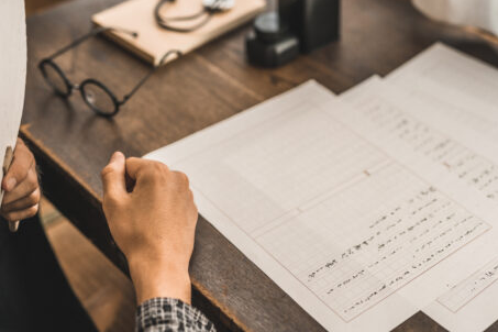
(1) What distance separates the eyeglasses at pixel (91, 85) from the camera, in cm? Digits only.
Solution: 116.8
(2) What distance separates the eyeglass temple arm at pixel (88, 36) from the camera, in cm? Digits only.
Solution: 123.6
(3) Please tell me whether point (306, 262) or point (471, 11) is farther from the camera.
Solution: point (471, 11)
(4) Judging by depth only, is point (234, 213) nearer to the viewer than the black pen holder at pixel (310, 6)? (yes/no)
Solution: yes
